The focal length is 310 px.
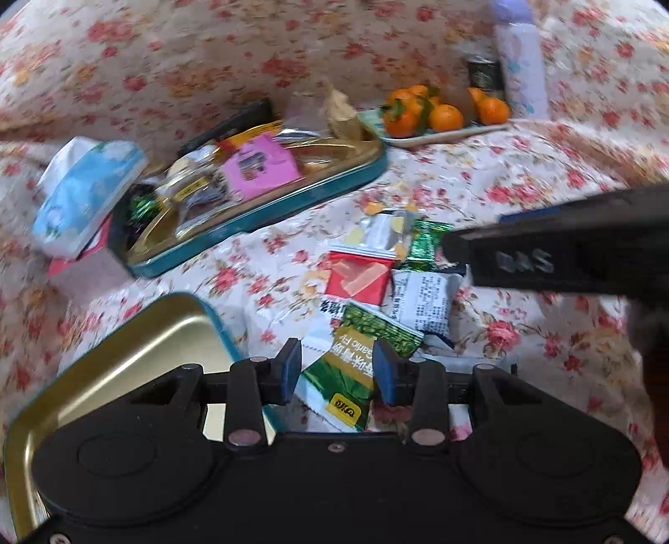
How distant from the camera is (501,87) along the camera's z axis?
0.34 m

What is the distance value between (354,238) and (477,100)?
27.9cm

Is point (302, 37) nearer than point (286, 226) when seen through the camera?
No

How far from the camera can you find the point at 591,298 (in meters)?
0.17

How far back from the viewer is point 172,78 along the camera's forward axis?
281 millimetres

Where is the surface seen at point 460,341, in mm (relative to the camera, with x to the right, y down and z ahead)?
(77, 43, 183)

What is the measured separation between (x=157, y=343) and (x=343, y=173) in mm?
225

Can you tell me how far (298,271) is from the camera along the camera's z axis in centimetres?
24.6

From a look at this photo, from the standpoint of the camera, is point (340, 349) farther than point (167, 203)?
No

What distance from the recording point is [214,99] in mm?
344

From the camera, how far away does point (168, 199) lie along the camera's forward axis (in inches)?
10.64

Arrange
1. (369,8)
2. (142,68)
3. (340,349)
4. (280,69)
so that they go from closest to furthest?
(340,349) → (142,68) → (369,8) → (280,69)

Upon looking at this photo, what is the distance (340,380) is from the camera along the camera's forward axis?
0.554 ft

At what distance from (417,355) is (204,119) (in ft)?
1.31

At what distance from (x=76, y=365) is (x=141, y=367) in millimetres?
66

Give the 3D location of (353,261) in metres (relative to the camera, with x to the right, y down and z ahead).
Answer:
(0.011, -0.008, 0.217)

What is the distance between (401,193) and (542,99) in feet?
0.89

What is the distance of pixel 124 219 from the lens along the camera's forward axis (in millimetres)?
284

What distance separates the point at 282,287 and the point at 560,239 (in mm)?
202

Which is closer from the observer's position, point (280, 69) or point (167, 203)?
point (167, 203)

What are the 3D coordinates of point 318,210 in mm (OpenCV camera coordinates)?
(-16, -54, 265)

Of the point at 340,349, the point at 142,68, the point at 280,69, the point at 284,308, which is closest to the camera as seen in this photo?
the point at 340,349

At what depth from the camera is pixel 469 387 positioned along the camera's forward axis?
0.292 ft
